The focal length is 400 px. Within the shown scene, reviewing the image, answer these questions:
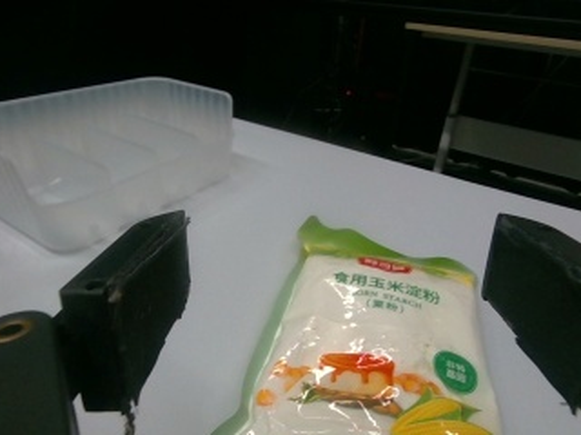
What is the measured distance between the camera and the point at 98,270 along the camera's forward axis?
69 mm

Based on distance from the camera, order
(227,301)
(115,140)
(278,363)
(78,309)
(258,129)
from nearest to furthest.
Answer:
1. (78,309)
2. (278,363)
3. (227,301)
4. (115,140)
5. (258,129)

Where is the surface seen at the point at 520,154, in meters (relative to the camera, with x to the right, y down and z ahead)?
(0.979, -0.267, 1.657)

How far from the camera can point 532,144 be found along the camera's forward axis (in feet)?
5.296

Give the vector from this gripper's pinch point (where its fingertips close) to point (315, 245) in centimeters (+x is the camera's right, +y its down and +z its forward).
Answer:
(1.0, 1.7, 21.4)

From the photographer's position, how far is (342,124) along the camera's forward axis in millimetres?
2218

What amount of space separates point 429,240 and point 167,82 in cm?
35.6

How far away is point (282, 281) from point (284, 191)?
15.5 cm

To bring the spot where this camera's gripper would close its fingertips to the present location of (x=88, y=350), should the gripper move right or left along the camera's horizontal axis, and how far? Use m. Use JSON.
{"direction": "left", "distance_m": 0.045}

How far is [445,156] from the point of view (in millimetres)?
1788

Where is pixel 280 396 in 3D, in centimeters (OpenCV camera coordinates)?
(-0.5, 9.3, 20.6)

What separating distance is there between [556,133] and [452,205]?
1.561 m

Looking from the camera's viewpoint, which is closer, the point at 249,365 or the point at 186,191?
the point at 249,365

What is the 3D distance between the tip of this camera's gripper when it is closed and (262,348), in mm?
151

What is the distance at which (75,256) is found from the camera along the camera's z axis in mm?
329

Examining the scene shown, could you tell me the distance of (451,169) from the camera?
2133 mm

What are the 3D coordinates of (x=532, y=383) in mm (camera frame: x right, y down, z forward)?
(153, 105, 245)

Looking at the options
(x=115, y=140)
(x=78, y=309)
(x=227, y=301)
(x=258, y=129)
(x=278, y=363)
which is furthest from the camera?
(x=258, y=129)

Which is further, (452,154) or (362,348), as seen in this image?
(452,154)

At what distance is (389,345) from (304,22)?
161.4cm

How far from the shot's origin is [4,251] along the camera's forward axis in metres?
0.330

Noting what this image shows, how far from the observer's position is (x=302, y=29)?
1.607 metres

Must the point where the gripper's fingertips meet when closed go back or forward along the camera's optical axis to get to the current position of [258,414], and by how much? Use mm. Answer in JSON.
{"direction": "forward", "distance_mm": 86}

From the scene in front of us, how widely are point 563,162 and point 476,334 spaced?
1.687m

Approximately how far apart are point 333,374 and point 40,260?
0.255 m

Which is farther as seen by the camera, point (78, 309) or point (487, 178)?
point (487, 178)

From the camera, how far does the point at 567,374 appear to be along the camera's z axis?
6.9 centimetres
